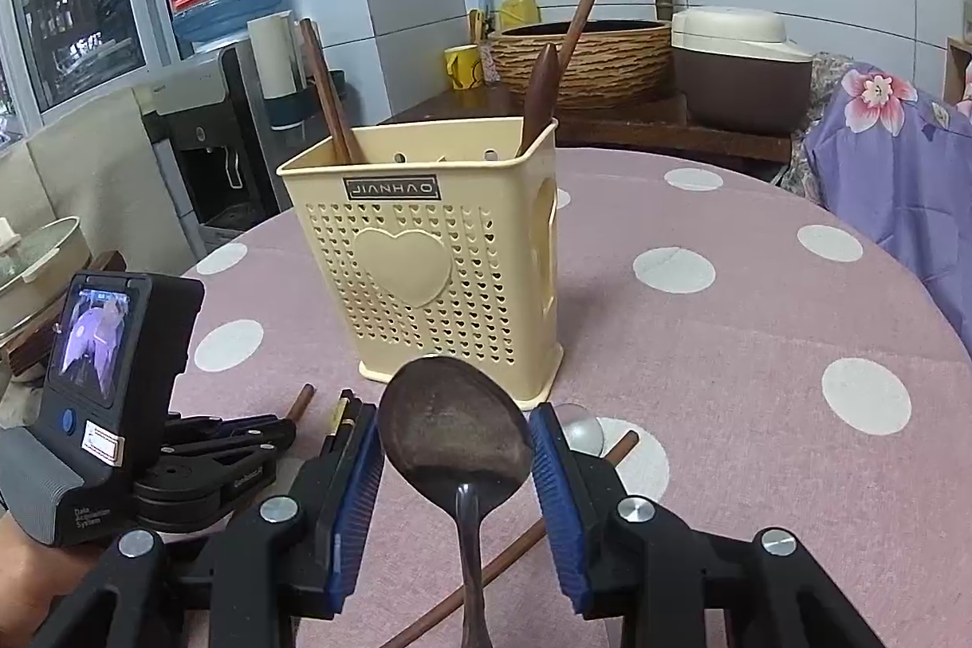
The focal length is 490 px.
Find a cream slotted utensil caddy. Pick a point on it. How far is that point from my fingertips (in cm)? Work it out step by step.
Where the fingertips would meet: at (460, 428), depth ≈ 12.9 cm
Cream slotted utensil caddy: at (430, 241), depth ≈ 23.5 cm
Forward = object depth - fingertip depth = 23.5 - 12.9 = 10.6 cm
Right of the fingertips ≈ -1.3 cm
Down from the fingertips ≈ -6.2 cm
Distance = sqrt(forward^2 + right^2 + down^2) = sqrt(10.6^2 + (-1.3)^2 + (-6.2)^2) = 12.3 cm
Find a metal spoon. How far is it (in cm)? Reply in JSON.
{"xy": [457, 438], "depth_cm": 10.9}
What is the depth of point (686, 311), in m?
0.33
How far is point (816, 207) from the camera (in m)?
0.42
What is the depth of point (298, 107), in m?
0.87
